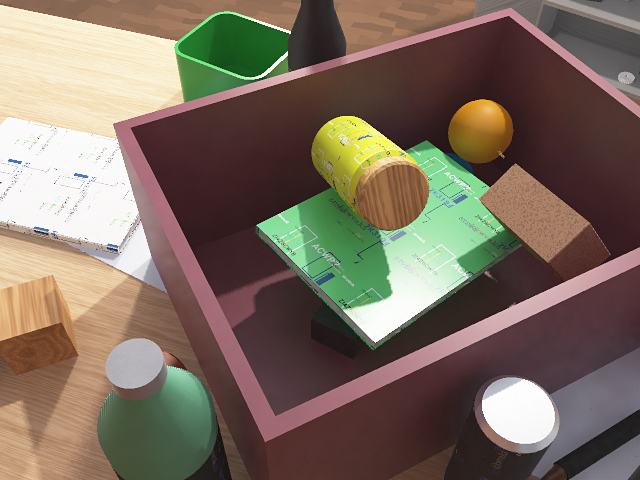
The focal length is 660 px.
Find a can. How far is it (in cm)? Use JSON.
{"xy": [504, 431], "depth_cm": 40.4}
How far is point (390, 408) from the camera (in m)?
0.41
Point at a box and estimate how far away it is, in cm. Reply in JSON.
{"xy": [544, 224], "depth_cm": 51.0}
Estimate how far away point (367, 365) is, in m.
0.58
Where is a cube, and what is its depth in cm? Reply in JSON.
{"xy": [35, 325], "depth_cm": 54.5}
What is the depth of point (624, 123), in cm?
56.0
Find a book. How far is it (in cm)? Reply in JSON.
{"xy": [395, 262], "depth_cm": 55.4}
